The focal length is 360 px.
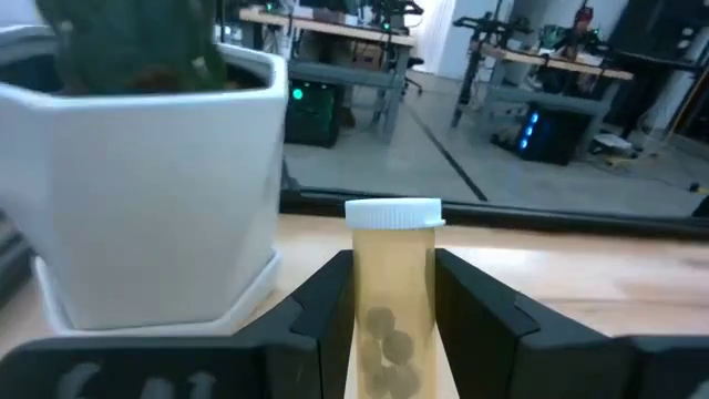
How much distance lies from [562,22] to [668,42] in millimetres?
1039

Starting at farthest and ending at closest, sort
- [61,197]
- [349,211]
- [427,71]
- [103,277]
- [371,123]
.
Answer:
[427,71] → [371,123] → [103,277] → [61,197] → [349,211]

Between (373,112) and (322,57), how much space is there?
34.56 inches

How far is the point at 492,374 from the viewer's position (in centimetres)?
6.5

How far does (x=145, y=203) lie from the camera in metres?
0.14

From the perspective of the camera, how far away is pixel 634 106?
3.92 meters

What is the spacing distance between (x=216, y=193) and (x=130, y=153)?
0.04 m

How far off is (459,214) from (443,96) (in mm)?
4999

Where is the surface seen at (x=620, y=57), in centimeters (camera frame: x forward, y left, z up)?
(357.0, -264.4, 146.7)

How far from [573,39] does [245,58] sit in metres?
4.17

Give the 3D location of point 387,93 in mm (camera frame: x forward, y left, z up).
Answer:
(3169, -257, 965)

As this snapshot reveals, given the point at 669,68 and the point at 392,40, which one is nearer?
the point at 392,40

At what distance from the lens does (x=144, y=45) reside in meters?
0.14

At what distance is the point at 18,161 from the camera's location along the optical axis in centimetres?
12.1

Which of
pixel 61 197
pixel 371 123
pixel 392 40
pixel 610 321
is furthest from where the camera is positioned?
pixel 371 123

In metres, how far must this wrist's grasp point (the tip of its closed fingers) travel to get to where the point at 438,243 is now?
0.23

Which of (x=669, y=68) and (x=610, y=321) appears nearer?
(x=610, y=321)

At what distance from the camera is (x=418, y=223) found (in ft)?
0.30

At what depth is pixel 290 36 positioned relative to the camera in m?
2.66

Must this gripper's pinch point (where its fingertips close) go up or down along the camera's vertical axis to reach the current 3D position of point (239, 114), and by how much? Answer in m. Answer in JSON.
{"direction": "up", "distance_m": 0.054}

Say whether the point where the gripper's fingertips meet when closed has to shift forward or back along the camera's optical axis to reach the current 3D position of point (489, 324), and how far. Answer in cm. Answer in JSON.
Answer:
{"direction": "back", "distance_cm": 4.4}

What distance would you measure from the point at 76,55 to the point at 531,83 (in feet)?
13.21

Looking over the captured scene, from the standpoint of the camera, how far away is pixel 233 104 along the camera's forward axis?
138 mm

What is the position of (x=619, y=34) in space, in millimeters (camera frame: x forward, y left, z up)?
(3544, -2613, 1678)

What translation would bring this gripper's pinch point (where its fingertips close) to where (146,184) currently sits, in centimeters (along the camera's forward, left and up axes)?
(2.5, 9.0, 2.6)

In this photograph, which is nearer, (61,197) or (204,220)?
(61,197)

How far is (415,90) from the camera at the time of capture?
4.95 m
